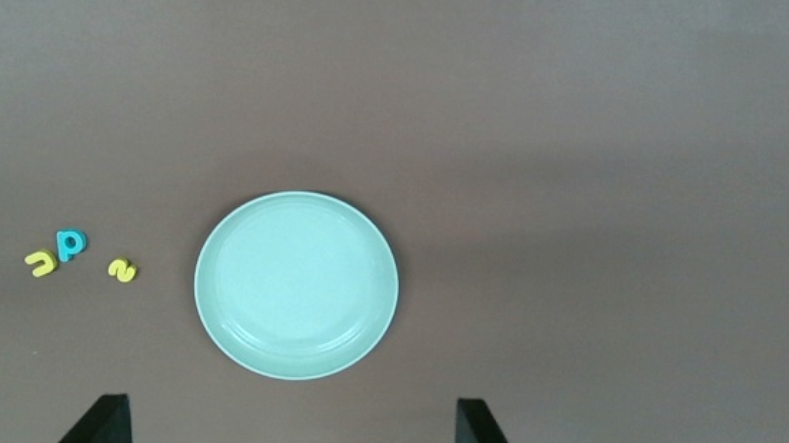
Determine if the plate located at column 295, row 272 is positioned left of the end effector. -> yep
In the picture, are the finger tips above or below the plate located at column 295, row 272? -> below
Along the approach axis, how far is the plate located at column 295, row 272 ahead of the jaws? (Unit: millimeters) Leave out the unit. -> 391
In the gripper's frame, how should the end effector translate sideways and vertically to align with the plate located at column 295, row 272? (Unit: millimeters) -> 26 left / 49 down
